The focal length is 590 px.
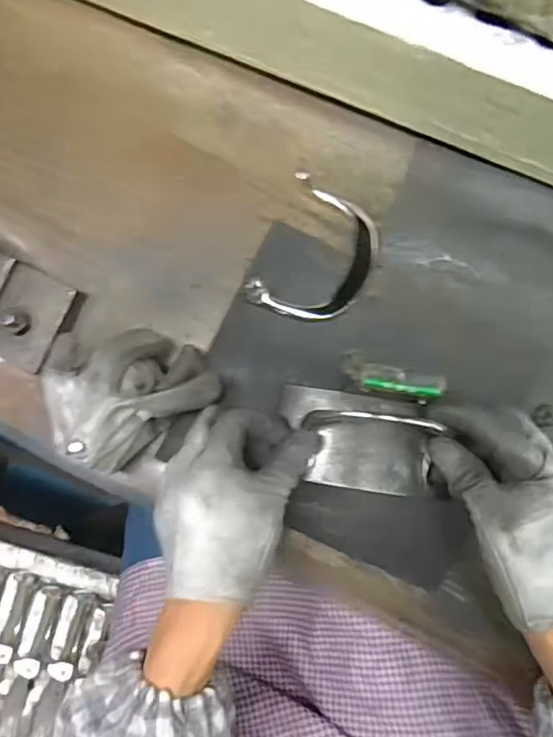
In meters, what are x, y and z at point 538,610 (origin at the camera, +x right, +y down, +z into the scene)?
(0.136, 0.126, 0.288)

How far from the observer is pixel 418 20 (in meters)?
0.329

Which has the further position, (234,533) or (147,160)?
(147,160)

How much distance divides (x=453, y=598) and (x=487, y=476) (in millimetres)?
120

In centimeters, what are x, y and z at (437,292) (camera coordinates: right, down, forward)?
(10.9, -5.0, 40.0)

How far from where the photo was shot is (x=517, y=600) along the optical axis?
0.960ft

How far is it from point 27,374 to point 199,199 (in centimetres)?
16.5

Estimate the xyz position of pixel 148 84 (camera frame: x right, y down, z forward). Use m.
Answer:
(-0.087, -0.194, 0.435)

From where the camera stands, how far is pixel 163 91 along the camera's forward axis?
0.434 m

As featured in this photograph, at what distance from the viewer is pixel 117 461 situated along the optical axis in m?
0.367

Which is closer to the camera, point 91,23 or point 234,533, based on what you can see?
point 234,533

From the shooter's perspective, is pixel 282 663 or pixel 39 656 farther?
pixel 39 656

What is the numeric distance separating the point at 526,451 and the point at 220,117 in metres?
0.301

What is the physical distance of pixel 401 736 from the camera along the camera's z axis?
0.401 meters

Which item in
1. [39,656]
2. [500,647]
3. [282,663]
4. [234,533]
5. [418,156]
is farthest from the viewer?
[39,656]

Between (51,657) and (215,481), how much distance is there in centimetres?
45.2

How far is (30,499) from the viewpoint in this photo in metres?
0.902

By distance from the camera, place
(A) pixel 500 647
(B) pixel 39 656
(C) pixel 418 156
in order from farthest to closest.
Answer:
(B) pixel 39 656, (C) pixel 418 156, (A) pixel 500 647

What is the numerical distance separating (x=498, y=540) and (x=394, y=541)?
0.099m

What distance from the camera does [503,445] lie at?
31.0cm

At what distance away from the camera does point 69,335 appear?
400mm

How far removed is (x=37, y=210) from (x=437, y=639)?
40.2cm

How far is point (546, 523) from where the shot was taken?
29.2cm
